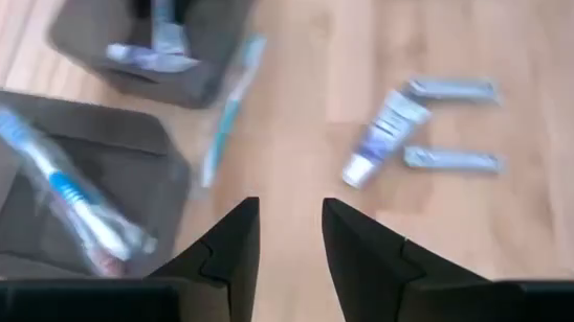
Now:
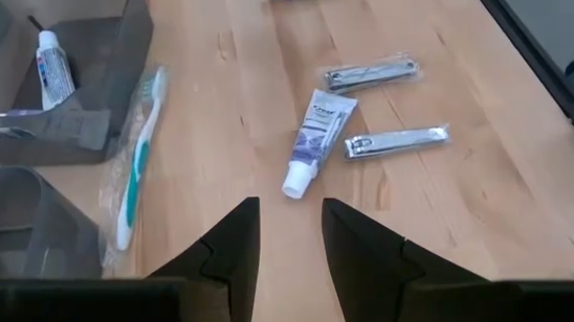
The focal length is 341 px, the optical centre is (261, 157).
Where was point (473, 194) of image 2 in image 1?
[503, 224]
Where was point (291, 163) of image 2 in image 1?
[354, 155]
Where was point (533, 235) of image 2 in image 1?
[540, 272]
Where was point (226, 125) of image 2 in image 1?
[308, 104]
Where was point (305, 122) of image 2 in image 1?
[377, 122]
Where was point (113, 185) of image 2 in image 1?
[205, 132]
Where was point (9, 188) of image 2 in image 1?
[135, 124]
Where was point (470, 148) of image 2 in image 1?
[517, 184]
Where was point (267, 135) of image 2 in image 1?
[341, 122]
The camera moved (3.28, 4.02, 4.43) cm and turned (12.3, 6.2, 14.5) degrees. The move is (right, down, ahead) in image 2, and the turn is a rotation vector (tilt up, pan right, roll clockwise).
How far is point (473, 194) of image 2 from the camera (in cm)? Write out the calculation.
In image 1: (503, 224)
Lens distortion: small
With the camera's turn undone = (503, 224) rotated by (-12.3, -6.2, -14.5) degrees = (478, 237)
Parallax in y = 237 − 194 = 43 px
Pixels from centre = 237 − 157 = 80 px
Depth = (focal length × move down − pixels from centre × move ahead) ÷ parallax = (341 × 4.02 − 80 × 4.43) ÷ 43 = (1370.82 − 354.4) ÷ 43 = 1016.42 ÷ 43 = 23.6 cm
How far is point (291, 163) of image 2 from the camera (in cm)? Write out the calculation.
In image 1: (354, 155)
Lens distortion: small
With the camera's turn undone = (354, 155) rotated by (-12.3, -6.2, -14.5) degrees = (322, 209)
Parallax in y = 209 − 163 = 46 px
Pixels from centre = 209 − 157 = 52 px
Depth = (focal length × move down − pixels from centre × move ahead) ÷ parallax = (341 × 4.02 − 52 × 4.43) ÷ 46 = (1370.82 − 230.36) ÷ 46 = 1140.46 ÷ 46 = 24.8 cm
